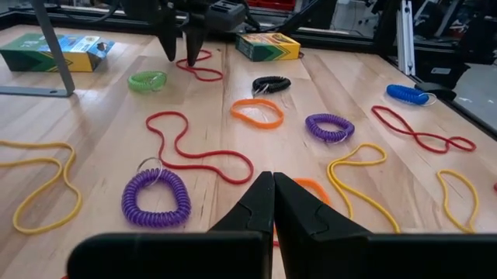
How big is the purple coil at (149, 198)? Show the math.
Actual span ≈ 4.7 cm
Edge pixels: (122, 198), (189, 198)
Apparent span = 189 − 122 = 67 px
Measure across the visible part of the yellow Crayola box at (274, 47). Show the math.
Actual span ≈ 11.6 cm
Edge pixels: (236, 47), (300, 47)
Apparent span = 300 − 236 = 64 px
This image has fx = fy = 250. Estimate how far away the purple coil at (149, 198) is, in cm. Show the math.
Depth = focal length × actual span ÷ apparent span = 250 × 4.7 ÷ 67 = 17.5 cm
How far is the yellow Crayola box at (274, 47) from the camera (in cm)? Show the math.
Depth = focal length × actual span ÷ apparent span = 250 × 11.6 ÷ 64 = 45.3 cm
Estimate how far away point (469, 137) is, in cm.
30.4
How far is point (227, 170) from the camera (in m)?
0.217
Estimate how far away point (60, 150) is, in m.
0.217
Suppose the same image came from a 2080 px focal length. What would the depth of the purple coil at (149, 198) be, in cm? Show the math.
Depth = focal length × actual span ÷ apparent span = 2080 × 4.7 ÷ 67 = 145.9 cm
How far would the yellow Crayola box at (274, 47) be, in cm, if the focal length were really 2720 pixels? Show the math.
Depth = focal length × actual span ÷ apparent span = 2720 × 11.6 ÷ 64 = 493.0 cm
